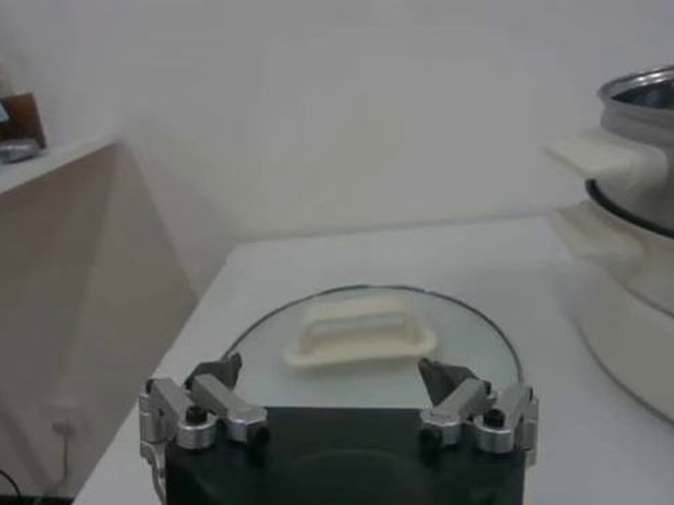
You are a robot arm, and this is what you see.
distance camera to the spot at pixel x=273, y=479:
12.4 centimeters
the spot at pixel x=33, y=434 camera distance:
100.5 centimeters
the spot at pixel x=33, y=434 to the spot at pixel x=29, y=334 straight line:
30.2 centimeters
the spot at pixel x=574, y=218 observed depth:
36.7 centimeters
